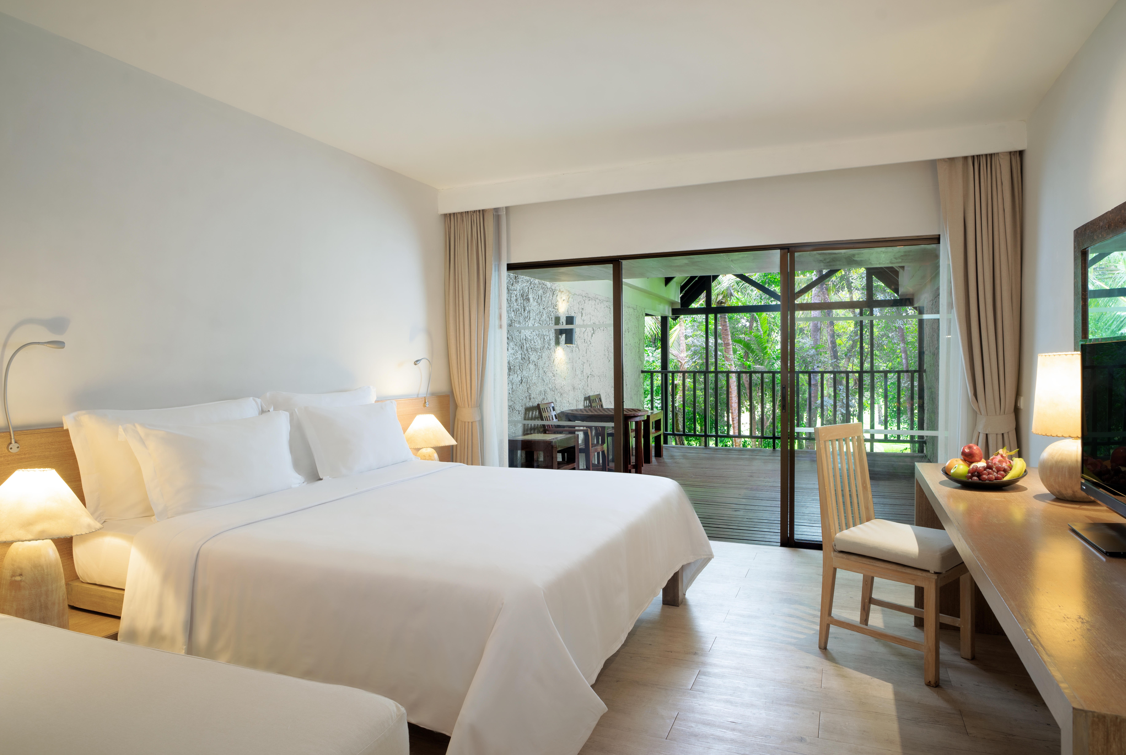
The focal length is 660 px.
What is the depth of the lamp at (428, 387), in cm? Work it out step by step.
Endpoints: (418, 359), (428, 406)
Real size ≈ 34.4 cm
Apparent size = √((428 - 418)² + (406 - 359)²) = 48 px
Distance from the camera = focal length · real size / apparent size = 660 · 34.4 / 48 = 473.0 cm
